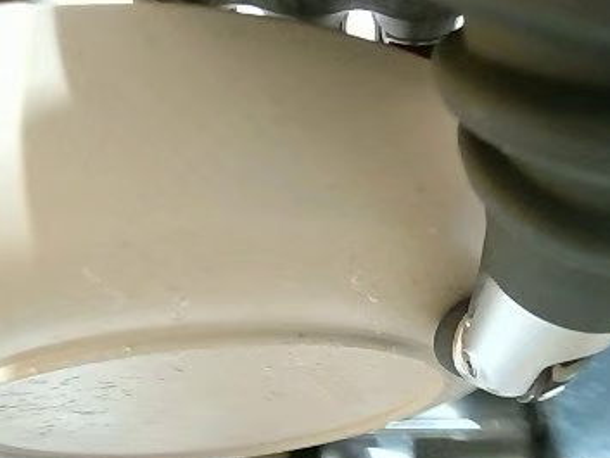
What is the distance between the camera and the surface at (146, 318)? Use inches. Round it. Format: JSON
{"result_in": 3}
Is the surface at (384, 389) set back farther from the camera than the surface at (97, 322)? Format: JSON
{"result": true}
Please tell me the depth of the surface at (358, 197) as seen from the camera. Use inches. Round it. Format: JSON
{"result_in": 3}
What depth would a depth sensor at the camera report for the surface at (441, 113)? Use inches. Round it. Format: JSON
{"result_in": 3}
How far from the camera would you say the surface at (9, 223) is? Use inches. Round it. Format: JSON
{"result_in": 3}
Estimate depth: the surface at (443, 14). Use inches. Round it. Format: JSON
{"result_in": 4}
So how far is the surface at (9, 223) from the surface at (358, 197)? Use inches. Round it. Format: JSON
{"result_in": 2}
